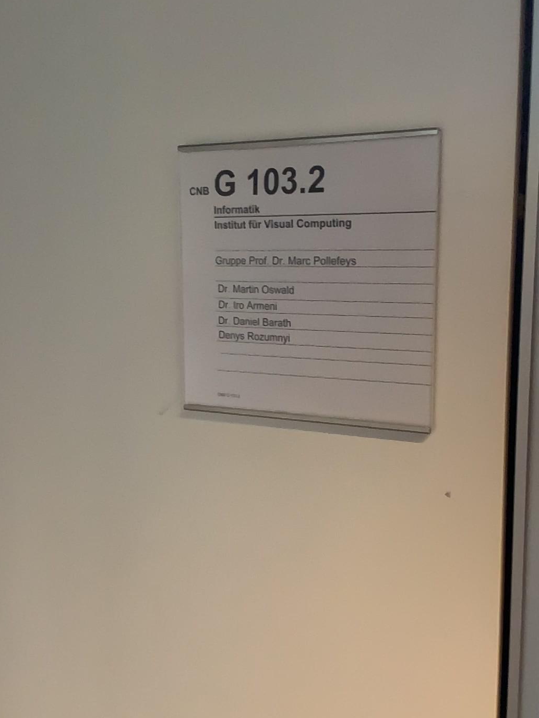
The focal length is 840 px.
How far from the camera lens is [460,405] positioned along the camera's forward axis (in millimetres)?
602

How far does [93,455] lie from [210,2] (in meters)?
0.40

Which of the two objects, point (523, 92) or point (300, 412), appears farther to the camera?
point (300, 412)

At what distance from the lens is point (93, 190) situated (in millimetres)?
718

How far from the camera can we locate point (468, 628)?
0.62m

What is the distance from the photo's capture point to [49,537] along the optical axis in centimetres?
79

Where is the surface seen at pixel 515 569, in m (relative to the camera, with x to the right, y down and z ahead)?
(0.18, 0.15, 0.60)

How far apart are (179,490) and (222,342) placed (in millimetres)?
137

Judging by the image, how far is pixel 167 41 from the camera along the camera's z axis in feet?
2.18

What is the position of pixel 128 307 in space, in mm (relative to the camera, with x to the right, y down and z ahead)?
(-121, -44, 718)

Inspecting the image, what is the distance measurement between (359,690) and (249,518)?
0.53ft

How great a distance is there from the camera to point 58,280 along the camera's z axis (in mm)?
749

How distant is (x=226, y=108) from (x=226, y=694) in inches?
19.3

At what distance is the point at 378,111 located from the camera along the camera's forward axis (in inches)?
23.7

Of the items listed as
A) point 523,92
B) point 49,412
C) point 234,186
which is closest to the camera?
point 523,92

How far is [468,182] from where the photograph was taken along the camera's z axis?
0.58m

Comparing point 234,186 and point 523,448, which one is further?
point 234,186

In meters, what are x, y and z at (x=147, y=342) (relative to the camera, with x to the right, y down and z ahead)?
(-0.10, -0.01, 0.71)

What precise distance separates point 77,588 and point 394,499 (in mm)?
332

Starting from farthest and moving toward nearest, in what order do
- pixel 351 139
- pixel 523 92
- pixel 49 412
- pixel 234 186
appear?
pixel 49 412 → pixel 234 186 → pixel 351 139 → pixel 523 92

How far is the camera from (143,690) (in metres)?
0.76

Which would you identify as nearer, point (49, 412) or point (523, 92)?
point (523, 92)

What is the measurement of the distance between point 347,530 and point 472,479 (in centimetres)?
11
